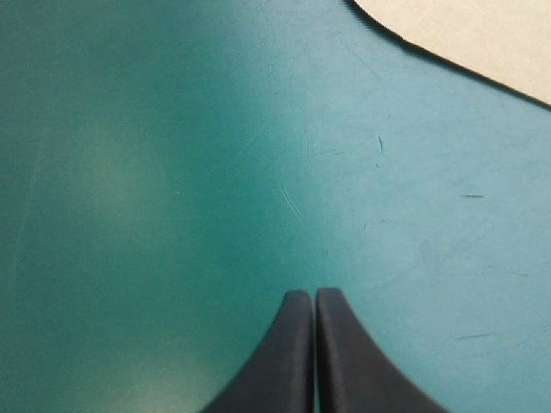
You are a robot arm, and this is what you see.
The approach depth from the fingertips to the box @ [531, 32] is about 174 mm.
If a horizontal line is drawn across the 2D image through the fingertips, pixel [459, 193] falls above it.
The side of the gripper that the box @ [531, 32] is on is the right.
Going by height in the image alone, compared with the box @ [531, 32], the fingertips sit lower.
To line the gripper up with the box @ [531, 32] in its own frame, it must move 61 mm up.
